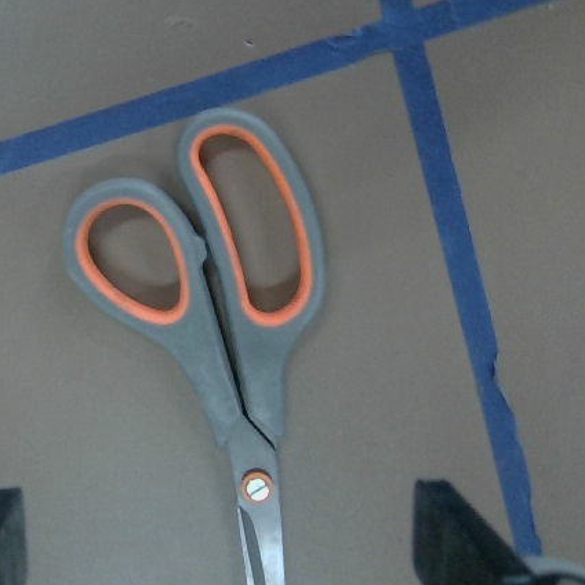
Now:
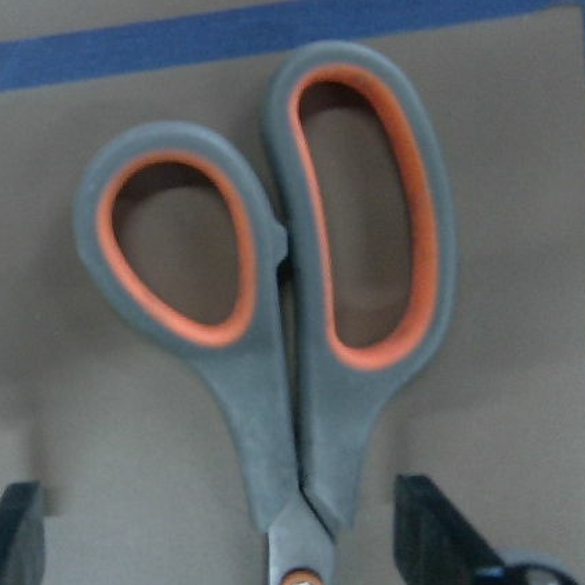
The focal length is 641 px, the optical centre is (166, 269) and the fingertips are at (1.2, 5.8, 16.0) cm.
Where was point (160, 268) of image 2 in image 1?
[126, 277]
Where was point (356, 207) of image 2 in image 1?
[253, 216]
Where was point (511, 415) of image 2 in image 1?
[387, 346]
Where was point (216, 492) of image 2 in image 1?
[190, 426]
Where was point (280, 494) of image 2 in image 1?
[230, 419]
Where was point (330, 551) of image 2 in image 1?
[273, 455]
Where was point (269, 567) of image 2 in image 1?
[233, 472]
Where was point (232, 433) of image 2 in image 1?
[190, 382]
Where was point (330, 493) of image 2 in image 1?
[265, 415]
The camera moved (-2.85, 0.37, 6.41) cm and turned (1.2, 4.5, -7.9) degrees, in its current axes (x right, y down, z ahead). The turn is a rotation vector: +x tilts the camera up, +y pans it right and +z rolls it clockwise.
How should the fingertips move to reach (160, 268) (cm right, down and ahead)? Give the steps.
Match in image 1: (126, 277)
Lens distortion: small
Corrected for the turn = (126, 277) rotated by (-1.2, -4.5, 7.9) degrees = (74, 281)
Shift in x = 74 - 160 = -86 px
Pixels from centre = 74 - 166 = -92 px
Depth = (focal length * move right - pixels from centre * move ahead) / shift = (641 * (-2.85) - (-92) * 6.41) / (-86) = (-1826.85 - (-589.72)) / (-86) = -1237.13 / (-86) = 14.4 cm
Right of the camera = (x - centre x) * depth / focal length = (160 - 166) * 14.4 / 641 = -0.1 cm
Down from the camera = (y - centre y) * depth / focal length = (268 - 269) * 14.4 / 641 = 0.0 cm
From the fingertips = (right, down, depth) - fingertips = (-0.1, 0.0, 14.4) - (1.2, 5.8, 16.0) = (-1.3, -5.8, -1.6) cm
Between the fingers? no
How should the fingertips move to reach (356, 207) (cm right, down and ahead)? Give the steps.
Match in image 1: (253, 216)
Lens distortion: small
Corrected for the turn = (253, 216) rotated by (-1.2, -4.5, 7.9) degrees = (208, 239)
Shift in x = 208 - 356 = -148 px
Pixels from centre = 208 - 166 = 42 px
Depth = (focal length * move right - pixels from centre * move ahead) / shift = (641 * (-2.85) - 42 * 6.41) / (-148) = (-1826.85 - 269.22) / (-148) = -2096.07 / (-148) = 14.2 cm
Right of the camera = (x - centre x) * depth / focal length = (356 - 166) * 14.2 / 641 = 4.2 cm
Down from the camera = (y - centre y) * depth / focal length = (207 - 269) * 14.2 / 641 = -1.4 cm
From the fingertips = (right, down, depth) - fingertips = (4.2, -1.4, 14.2) - (1.2, 5.8, 16.0) = (3.0, -7.2, -1.8) cm
Between the fingers? no
